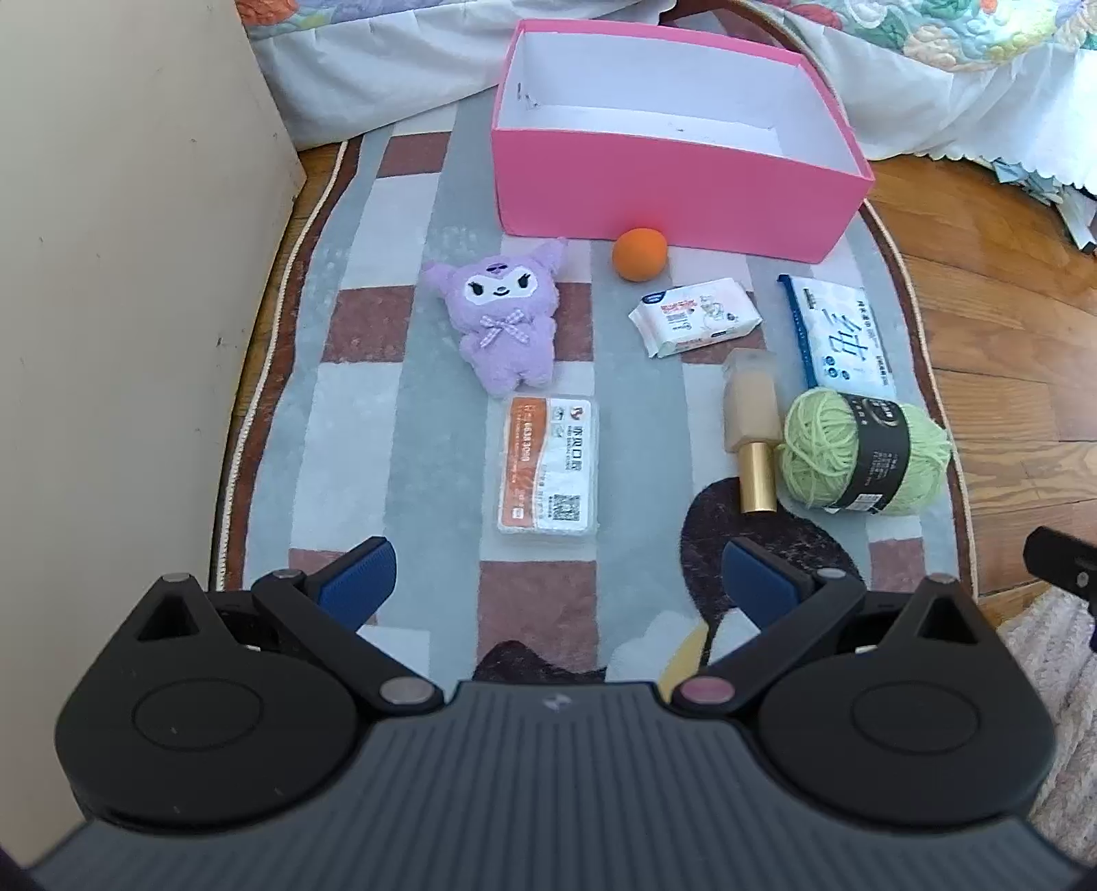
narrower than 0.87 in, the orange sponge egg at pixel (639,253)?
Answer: No.
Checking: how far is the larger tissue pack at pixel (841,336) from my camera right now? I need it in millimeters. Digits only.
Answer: 353
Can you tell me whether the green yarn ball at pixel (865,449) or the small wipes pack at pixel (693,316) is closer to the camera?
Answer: green yarn ball
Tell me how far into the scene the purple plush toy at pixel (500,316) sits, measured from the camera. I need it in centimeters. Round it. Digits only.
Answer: 33
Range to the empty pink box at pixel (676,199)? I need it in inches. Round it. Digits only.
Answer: 14
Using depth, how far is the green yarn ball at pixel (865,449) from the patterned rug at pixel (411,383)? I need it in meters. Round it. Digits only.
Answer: 0.30
